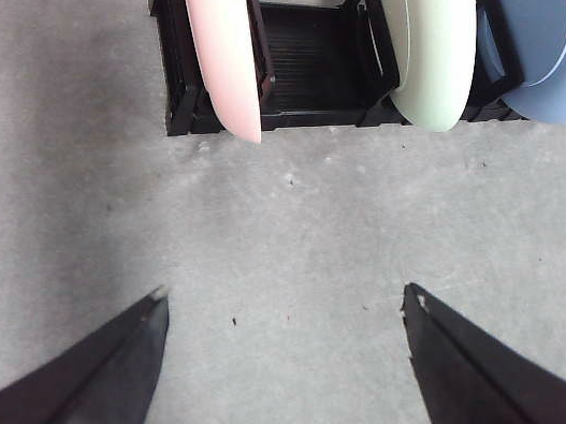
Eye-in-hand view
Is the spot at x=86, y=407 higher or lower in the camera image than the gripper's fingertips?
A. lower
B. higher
A. lower
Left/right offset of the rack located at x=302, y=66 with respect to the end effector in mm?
Right: 13 millimeters.
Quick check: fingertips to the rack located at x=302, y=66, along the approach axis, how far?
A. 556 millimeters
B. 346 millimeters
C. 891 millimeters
B. 346 millimeters
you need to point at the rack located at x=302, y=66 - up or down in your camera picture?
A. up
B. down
A. up
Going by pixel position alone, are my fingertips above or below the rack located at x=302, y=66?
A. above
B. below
B. below
